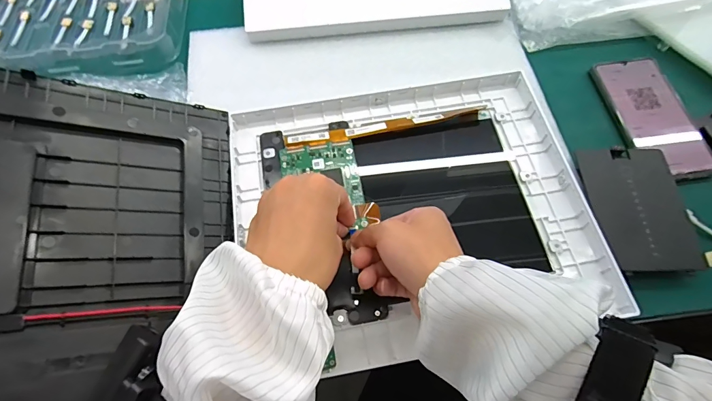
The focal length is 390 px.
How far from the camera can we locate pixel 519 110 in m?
0.398

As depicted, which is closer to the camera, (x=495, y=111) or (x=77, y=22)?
(x=495, y=111)

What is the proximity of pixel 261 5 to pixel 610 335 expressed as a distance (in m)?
0.446

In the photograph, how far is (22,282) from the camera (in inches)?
9.78

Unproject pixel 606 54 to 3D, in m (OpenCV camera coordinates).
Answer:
(0.284, -0.166, 0.442)

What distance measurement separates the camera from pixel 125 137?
0.318m

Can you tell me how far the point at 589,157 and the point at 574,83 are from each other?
105 millimetres

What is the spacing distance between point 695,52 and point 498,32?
0.207 metres

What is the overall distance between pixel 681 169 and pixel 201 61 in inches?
19.74

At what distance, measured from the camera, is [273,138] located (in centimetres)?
38.5

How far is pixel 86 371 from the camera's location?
0.246m

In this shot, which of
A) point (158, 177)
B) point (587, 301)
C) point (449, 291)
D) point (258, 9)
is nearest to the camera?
point (587, 301)

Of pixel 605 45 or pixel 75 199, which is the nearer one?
pixel 75 199

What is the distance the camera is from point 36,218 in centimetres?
26.1

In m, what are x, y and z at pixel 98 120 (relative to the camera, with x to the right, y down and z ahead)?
(-0.207, -0.065, 0.309)

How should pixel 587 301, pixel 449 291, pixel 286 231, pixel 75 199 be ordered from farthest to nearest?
pixel 75 199
pixel 286 231
pixel 449 291
pixel 587 301

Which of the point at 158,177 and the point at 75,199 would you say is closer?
the point at 75,199

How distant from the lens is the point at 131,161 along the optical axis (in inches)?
12.44

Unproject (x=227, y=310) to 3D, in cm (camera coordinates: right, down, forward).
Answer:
(-7.5, 6.4, 22.4)

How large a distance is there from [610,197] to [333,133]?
26.2cm

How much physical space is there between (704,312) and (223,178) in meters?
0.429

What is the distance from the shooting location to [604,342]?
0.595 ft

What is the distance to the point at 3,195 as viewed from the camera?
0.253 metres
